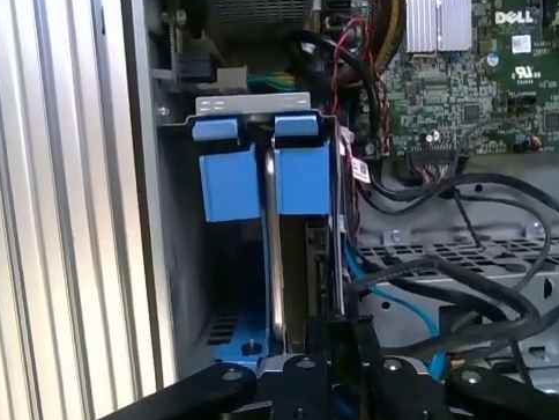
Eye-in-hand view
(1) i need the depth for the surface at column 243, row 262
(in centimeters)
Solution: About 32.3 centimeters.
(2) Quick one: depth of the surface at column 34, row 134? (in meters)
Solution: About 0.332 meters.
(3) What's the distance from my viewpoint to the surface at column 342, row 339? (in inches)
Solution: About 5.7 inches.
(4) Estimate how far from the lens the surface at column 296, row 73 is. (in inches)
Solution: About 11.3 inches.
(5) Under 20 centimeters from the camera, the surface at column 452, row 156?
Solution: No.
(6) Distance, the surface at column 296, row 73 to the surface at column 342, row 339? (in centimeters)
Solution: About 19.2 centimeters.
